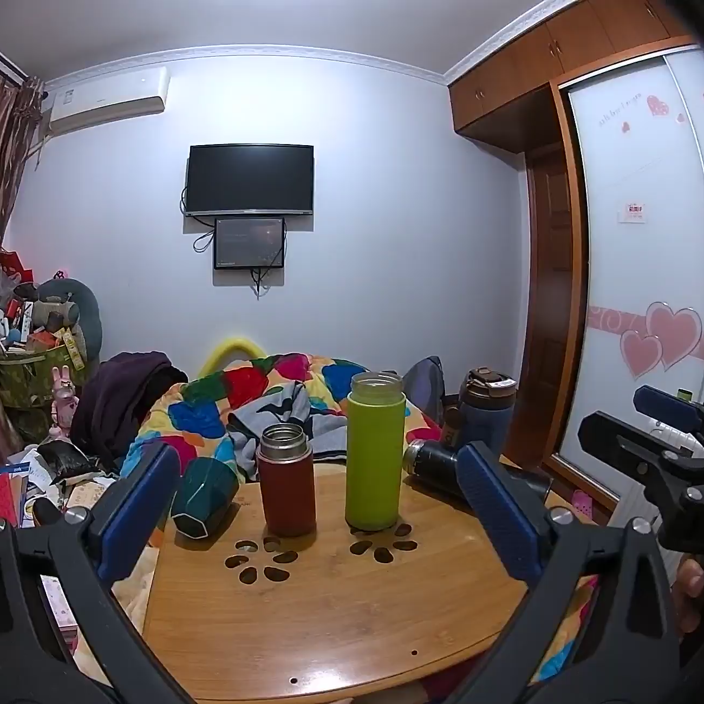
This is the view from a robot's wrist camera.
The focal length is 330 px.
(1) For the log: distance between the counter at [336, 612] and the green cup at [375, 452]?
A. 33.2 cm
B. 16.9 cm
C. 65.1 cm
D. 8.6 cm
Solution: B
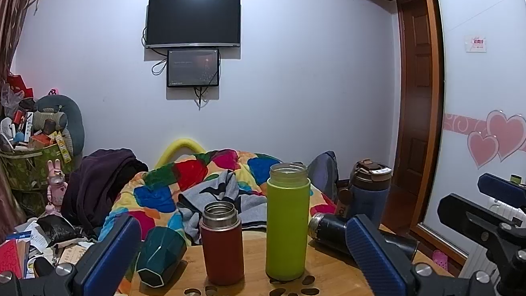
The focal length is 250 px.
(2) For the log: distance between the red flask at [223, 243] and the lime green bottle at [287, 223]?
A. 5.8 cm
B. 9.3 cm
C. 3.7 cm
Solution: B
